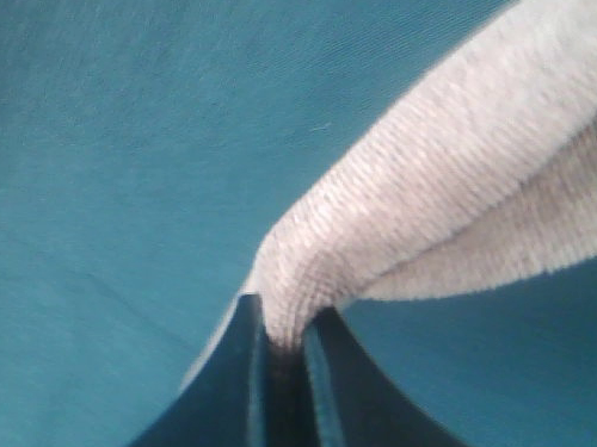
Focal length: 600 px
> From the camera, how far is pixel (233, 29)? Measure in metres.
about 0.379 m
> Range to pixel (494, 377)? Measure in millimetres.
about 331 mm
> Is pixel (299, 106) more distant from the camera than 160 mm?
yes
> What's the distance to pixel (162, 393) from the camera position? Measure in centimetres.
about 38.4 cm
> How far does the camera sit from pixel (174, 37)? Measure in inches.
about 15.4 in
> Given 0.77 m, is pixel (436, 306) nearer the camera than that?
yes
